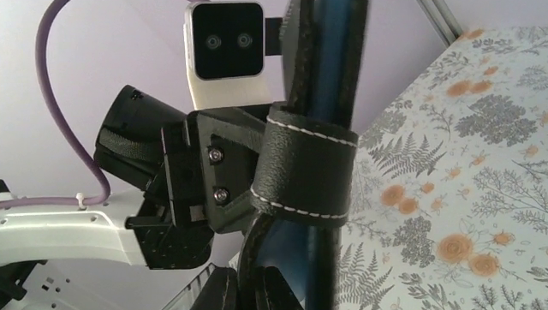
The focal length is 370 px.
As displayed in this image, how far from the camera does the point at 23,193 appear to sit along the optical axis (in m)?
0.651

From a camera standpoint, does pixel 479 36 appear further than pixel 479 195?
Yes

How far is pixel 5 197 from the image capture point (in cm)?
35.9

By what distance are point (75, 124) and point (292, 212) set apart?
680 mm

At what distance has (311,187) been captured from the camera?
7.7 centimetres

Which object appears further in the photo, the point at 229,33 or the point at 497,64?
the point at 497,64

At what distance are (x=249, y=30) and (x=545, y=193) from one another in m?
0.423

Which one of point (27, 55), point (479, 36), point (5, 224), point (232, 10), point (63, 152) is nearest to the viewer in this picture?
point (232, 10)

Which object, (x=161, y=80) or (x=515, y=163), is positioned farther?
(x=161, y=80)

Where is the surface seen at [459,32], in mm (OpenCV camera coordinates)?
(388, -257, 802)

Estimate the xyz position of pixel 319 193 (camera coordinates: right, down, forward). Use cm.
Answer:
(0.9, 0.8, 7.8)

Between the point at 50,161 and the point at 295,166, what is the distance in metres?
0.714

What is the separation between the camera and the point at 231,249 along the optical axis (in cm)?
82.9

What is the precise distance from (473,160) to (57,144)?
69.2cm

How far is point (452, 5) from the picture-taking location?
765 mm

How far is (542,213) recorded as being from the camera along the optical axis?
43.6 cm

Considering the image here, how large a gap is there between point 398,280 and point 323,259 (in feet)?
1.502

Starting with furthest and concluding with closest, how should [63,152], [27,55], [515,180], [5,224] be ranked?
[63,152] → [27,55] → [515,180] → [5,224]

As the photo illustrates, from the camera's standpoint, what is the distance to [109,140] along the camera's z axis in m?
0.263

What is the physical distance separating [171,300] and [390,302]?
0.542 m

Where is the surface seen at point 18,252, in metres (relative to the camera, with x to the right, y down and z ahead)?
(-0.254, 0.097, 0.343)

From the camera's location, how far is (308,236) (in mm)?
87

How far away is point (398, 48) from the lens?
80.2 centimetres
